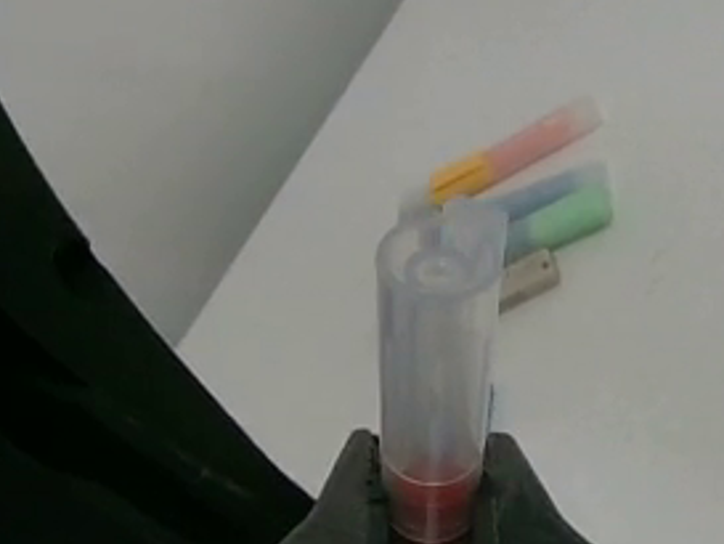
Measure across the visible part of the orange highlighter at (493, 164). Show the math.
True size ~ 11.6 cm
Edges: (428, 197), (599, 111)
Size in pixels = sqrt((599 - 428)**2 + (197 - 111)**2) = 191 px
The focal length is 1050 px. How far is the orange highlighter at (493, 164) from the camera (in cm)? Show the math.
Distance from the camera = focal length * true size / size in pixels = 1050 * 11.6 / 191 = 63.8 cm
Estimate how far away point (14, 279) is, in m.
0.12
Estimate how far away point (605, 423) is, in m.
0.49
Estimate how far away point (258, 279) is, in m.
0.73
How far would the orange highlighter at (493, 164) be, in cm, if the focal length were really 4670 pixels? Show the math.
Distance from the camera = focal length * true size / size in pixels = 4670 * 11.6 / 191 = 283.6 cm
